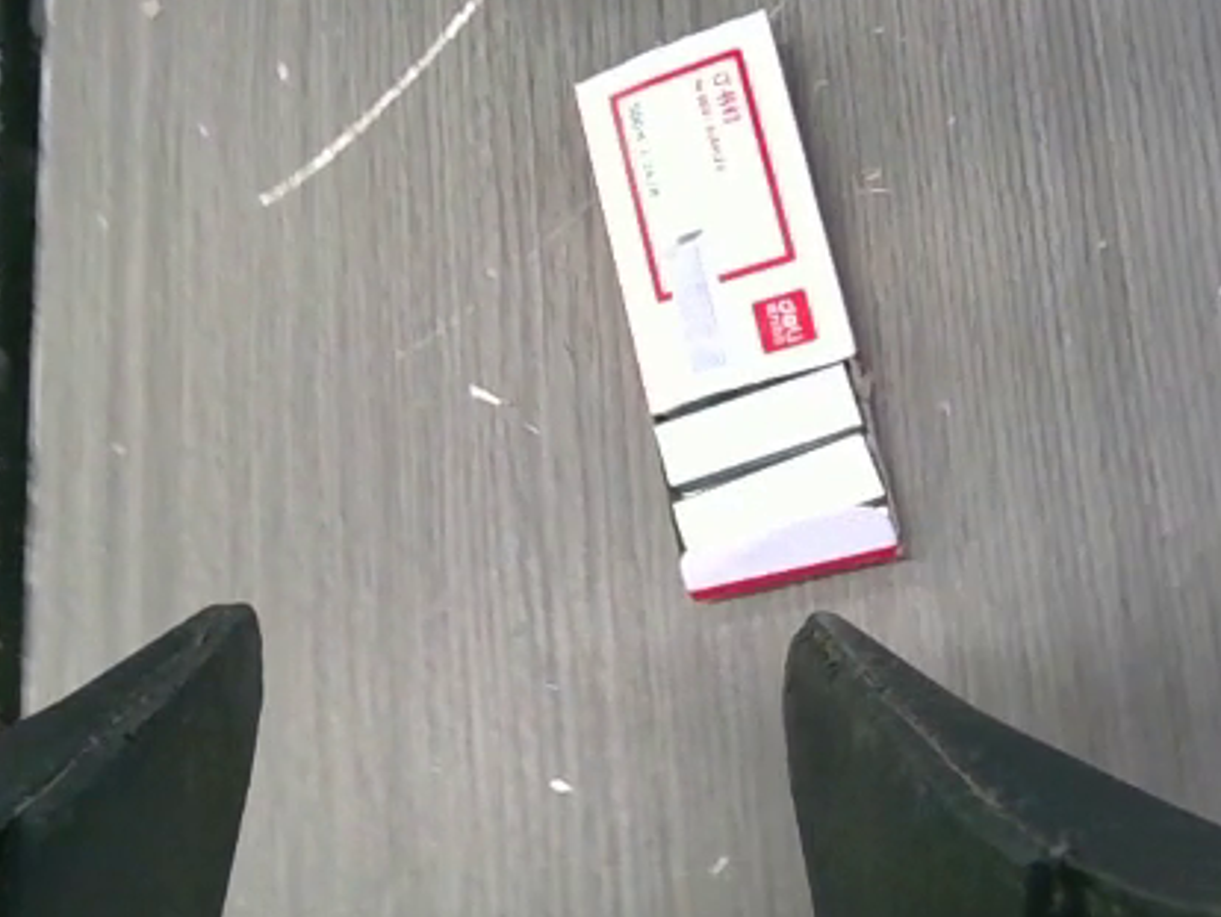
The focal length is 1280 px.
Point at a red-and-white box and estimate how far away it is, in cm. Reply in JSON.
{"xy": [697, 157], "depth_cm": 23.6}
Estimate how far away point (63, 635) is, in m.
0.287
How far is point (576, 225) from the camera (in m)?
0.258
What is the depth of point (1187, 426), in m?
0.214
